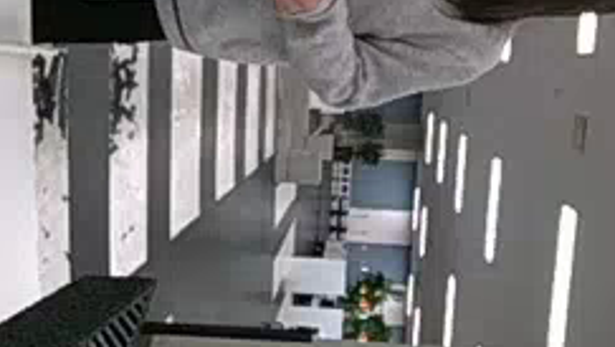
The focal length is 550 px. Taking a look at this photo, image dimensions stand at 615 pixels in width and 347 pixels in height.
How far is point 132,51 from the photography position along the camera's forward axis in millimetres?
2579

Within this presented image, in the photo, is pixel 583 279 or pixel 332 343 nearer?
pixel 332 343

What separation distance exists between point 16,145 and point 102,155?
1892 mm

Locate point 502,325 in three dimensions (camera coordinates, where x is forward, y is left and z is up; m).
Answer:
(5.771, -2.072, -1.608)

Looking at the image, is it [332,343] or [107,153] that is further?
[332,343]

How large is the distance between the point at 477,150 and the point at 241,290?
4.008 metres

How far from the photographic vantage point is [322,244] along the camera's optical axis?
11563 millimetres

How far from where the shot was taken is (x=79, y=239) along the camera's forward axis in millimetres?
2259

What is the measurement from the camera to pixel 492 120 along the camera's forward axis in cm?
672.5

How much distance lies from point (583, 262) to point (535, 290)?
1094 millimetres

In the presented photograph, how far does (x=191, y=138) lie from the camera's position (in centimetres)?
351.9

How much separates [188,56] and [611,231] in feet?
9.382

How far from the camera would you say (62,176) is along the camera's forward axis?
2095mm

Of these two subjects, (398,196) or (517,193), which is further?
(398,196)

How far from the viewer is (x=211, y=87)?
383.8 centimetres

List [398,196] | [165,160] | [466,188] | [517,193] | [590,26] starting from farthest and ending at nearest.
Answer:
[398,196] → [466,188] → [517,193] → [590,26] → [165,160]

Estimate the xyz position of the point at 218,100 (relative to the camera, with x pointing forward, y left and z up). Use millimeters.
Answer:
(4047, 637, 542)

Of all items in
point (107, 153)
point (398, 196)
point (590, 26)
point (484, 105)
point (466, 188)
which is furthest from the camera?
point (398, 196)

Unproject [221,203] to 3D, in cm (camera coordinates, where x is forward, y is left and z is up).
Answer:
(438.2, 65.9, -22.9)

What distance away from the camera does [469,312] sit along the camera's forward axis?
7.514 metres

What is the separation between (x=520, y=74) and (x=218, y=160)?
3.318m

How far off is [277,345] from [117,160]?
1.375m

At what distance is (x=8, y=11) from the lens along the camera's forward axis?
574mm
